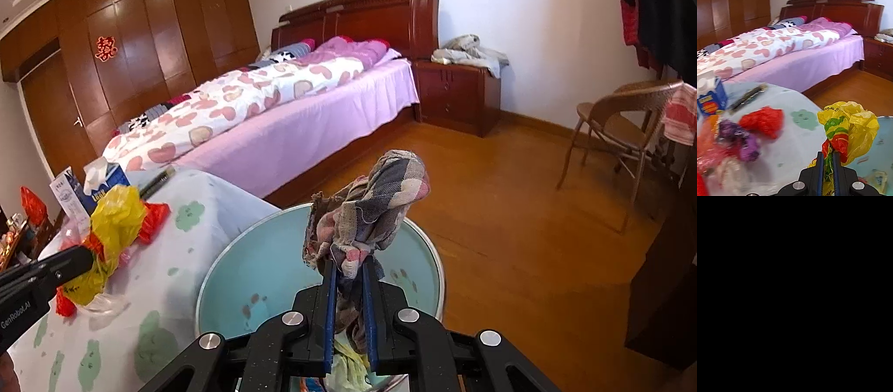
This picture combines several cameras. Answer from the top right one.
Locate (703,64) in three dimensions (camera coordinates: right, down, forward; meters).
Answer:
(-0.743, -0.286, 1.022)

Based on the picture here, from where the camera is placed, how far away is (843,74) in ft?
5.427

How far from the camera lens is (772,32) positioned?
5.113ft

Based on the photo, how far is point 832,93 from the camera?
4.821 ft

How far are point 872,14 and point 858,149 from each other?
2020 mm

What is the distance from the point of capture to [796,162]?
0.211m

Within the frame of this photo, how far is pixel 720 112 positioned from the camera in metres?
0.371

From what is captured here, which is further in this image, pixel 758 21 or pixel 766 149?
pixel 758 21

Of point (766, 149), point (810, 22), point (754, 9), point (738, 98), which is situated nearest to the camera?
point (766, 149)

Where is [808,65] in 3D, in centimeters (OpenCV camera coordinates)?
(10.6, -27.2, 124.8)

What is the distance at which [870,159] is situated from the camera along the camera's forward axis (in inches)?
13.32

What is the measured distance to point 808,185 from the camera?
72 millimetres

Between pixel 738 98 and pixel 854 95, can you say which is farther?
pixel 854 95

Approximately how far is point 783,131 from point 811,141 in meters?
0.058

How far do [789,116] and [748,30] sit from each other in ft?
11.785

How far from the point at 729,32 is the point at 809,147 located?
138.21 inches

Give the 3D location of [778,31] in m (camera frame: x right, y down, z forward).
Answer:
(-0.214, -0.744, 1.589)

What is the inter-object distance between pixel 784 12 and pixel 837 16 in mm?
1330

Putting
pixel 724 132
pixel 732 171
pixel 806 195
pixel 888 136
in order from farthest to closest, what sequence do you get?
pixel 888 136
pixel 724 132
pixel 732 171
pixel 806 195

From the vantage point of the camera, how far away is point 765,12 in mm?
3339

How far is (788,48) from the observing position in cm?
120.0

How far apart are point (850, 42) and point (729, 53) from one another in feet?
4.052
